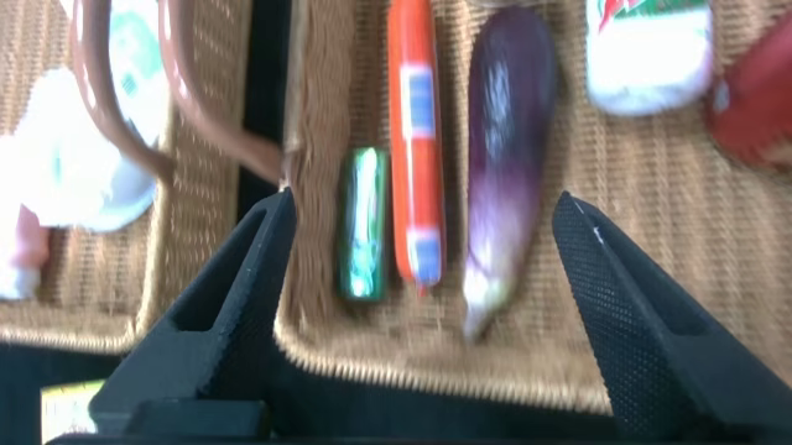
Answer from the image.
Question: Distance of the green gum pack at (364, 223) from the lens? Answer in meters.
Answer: The green gum pack at (364, 223) sits about 0.226 m away.

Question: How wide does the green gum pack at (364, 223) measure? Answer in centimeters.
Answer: roughly 2.7 cm

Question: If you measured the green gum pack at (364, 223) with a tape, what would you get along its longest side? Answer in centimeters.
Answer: Looks like 8.7 cm.

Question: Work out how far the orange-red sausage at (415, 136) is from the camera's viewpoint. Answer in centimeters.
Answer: 21.7 cm from the camera.

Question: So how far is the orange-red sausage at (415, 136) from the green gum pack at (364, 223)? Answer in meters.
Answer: roughly 0.055 m

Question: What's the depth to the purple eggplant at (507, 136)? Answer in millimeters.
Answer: The depth is 195 mm.

